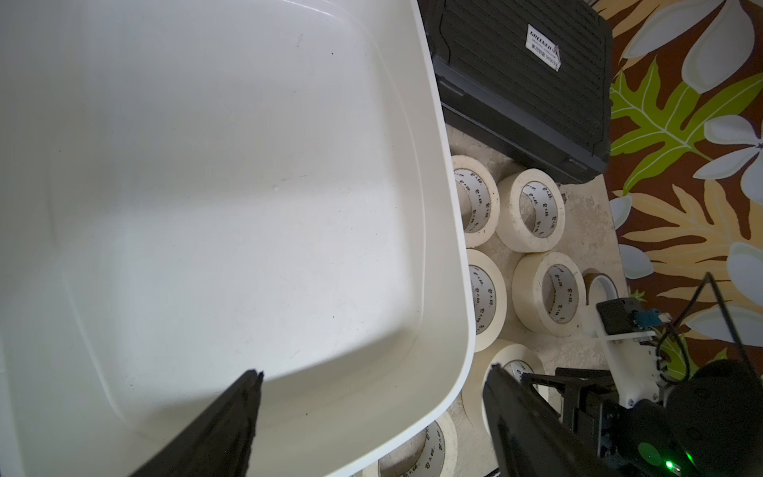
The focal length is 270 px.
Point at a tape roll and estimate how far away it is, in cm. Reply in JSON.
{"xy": [531, 183], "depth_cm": 40.4}
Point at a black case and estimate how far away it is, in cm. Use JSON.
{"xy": [536, 111], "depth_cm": 36.0}
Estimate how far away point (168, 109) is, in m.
0.261
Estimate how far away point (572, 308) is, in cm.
41.1
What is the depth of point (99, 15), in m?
0.243
